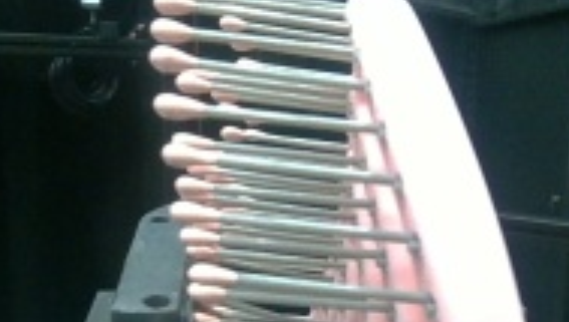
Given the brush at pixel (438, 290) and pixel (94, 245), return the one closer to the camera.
The brush at pixel (438, 290) is in front.

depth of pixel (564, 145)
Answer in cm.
Maybe 143.8 cm.

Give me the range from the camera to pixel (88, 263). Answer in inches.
Estimated at 54.8 in.

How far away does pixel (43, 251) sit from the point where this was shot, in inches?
About 51.5 in from the camera.

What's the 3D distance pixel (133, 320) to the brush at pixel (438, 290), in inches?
Best guess: 1.4 in.

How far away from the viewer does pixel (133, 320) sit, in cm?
I'd say 7.8 cm.

